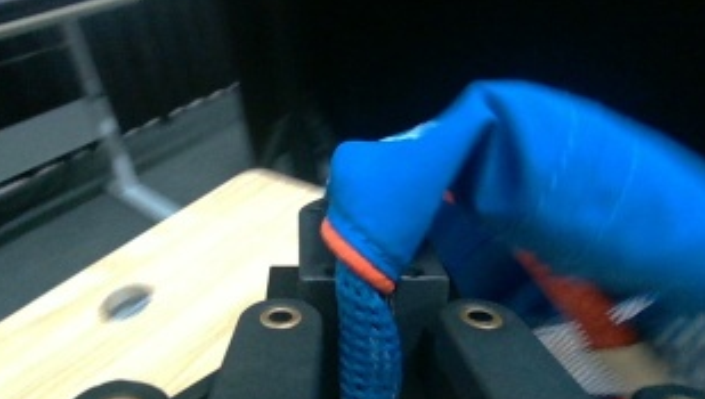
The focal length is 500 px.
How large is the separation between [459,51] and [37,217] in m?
1.59

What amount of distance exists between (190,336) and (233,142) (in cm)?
180.1

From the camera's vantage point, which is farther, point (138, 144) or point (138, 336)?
point (138, 144)

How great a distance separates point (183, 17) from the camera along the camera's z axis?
7.524ft

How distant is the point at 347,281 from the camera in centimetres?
8.0

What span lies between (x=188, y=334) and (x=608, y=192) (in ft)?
1.29

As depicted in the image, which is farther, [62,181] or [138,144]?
[138,144]

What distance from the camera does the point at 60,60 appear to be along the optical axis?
65.12 inches

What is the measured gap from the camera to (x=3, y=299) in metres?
1.38

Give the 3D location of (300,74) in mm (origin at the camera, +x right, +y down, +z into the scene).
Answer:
(-158, -370, 1480)

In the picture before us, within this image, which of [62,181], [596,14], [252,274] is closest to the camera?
[252,274]

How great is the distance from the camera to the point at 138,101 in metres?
2.25

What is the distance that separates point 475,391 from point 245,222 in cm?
51.4

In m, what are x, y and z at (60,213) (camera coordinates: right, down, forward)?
(-1.105, 0.051, 1.774)

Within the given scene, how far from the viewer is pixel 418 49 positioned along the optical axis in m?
1.29

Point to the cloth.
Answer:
[596, 213]

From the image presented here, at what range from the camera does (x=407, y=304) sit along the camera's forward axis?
0.08 meters

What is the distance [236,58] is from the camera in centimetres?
147.1
